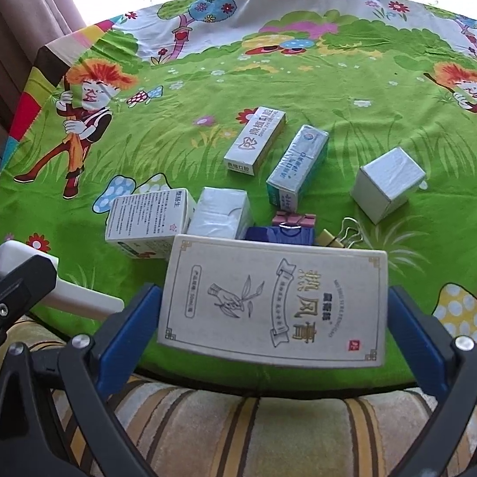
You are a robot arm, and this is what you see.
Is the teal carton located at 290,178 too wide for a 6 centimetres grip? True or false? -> False
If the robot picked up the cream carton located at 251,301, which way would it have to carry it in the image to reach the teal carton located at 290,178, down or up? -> up
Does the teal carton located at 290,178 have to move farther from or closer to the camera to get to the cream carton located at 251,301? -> closer
